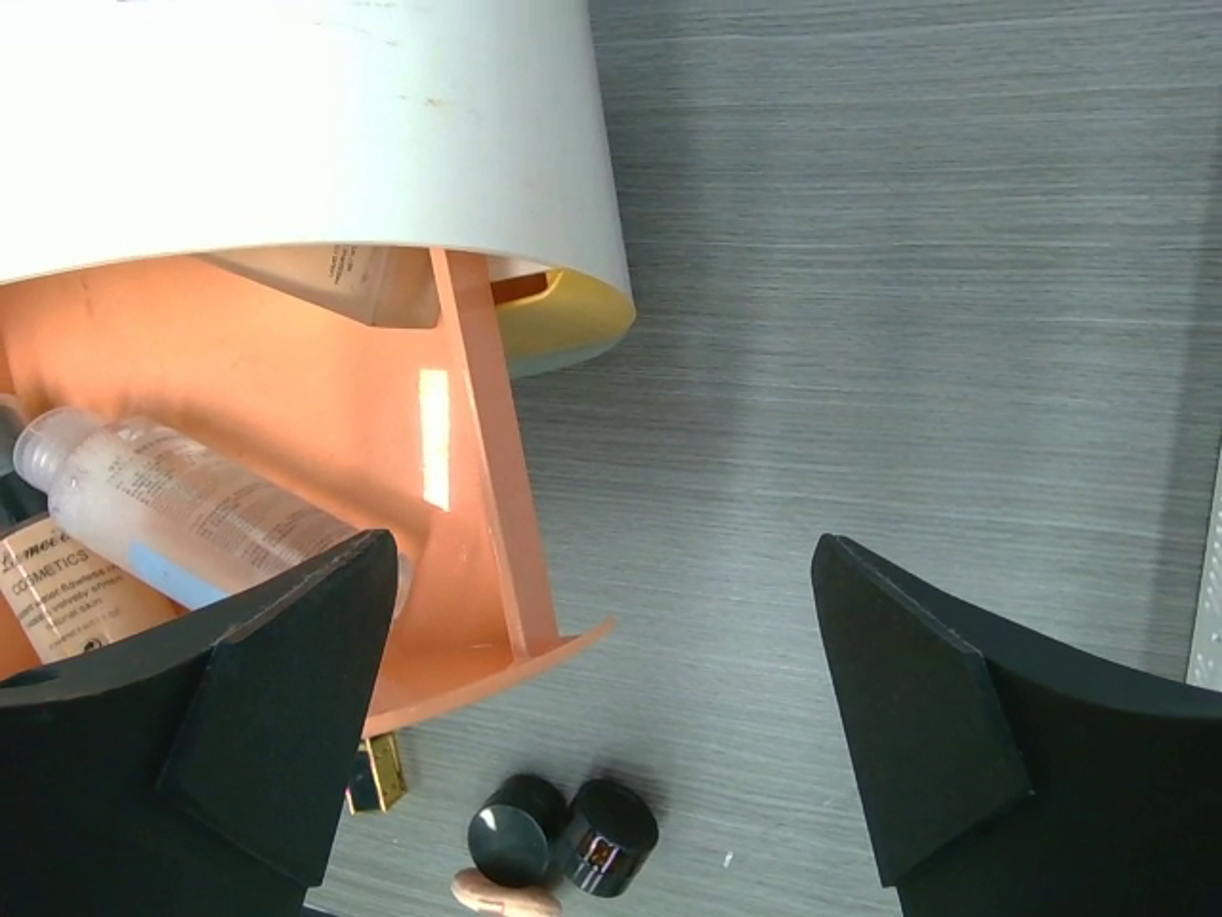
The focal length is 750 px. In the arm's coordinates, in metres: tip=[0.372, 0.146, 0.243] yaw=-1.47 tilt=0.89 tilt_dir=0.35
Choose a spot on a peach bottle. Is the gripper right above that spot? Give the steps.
Peach bottle: at (58, 593)
Spot straight below the gripper: (740, 487)
Gap right in the image ~ -0.171 m
Gap up in the image ~ -0.025 m
Image right, in the arm's axes = (cos(yaw), sin(yaw)) = (cos(-1.47), sin(-1.47)) = (0.101, -0.995)
Image up, in the arm's axes = (-sin(yaw), cos(yaw)) = (0.995, 0.101)
Move = gap right * image right + gap up * image up = -0.171 * (0.101, -0.995) + (-0.025) * (0.995, 0.101) = (-0.042, 0.168) m
Goal = tip + move = (0.372, 0.146) + (-0.042, 0.168) = (0.330, 0.314) m
Length of the move = sqrt((-0.042)**2 + 0.168**2) = 0.173 m
Lined up (within 0.02 m)? 0.173 >= 0.02, so no
